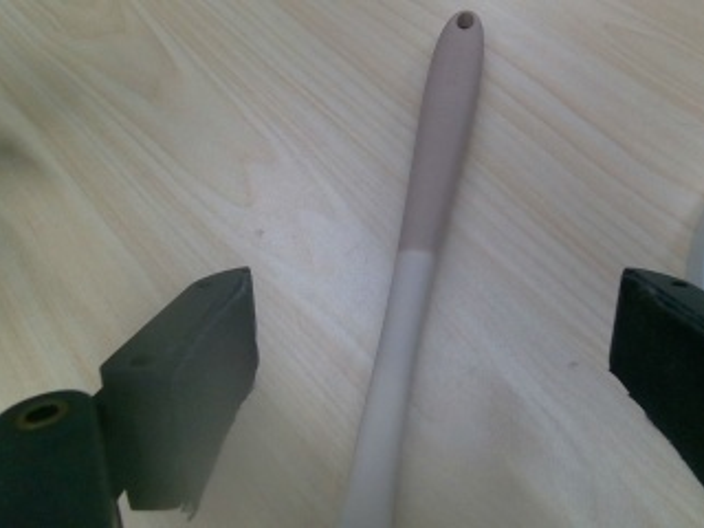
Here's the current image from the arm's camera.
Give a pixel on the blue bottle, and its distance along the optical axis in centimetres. There isn't a blue bottle in this view.
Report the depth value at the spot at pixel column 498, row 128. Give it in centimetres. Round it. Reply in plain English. The spot at pixel column 498, row 128 sits about 20 centimetres away.
